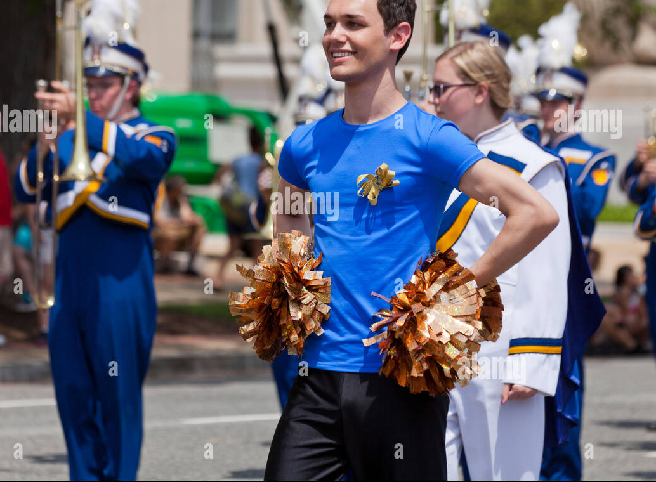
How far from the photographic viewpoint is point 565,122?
26.8 ft

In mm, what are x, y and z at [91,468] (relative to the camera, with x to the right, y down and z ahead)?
(-1063, 1023, 6363)

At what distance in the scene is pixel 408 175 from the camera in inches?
151

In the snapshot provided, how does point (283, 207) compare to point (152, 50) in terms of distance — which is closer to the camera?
point (283, 207)

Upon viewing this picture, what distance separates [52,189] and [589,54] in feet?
94.8

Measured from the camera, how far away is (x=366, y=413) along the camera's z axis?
3.78 metres

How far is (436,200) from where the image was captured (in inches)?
154

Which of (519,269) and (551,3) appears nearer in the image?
(519,269)

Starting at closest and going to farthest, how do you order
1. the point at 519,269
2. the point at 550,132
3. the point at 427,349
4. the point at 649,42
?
the point at 427,349 → the point at 519,269 → the point at 550,132 → the point at 649,42

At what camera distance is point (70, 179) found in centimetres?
623

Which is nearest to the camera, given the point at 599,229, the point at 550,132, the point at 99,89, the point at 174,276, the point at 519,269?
the point at 519,269

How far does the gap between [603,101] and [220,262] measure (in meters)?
16.6

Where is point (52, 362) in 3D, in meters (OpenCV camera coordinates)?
(-1.22, 0.54, 6.30)

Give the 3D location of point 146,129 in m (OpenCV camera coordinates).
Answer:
(-0.82, -0.50, 6.39)

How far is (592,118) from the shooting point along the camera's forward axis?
11.3 meters

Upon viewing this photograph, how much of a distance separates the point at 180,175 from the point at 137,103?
16028mm

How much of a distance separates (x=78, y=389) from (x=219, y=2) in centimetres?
2744

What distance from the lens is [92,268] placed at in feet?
20.8

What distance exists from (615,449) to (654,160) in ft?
6.09

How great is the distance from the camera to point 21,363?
37.1 feet

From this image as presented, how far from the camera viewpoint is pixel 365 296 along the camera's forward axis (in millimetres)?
3835

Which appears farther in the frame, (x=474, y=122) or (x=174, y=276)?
(x=174, y=276)

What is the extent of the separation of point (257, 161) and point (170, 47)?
498 inches
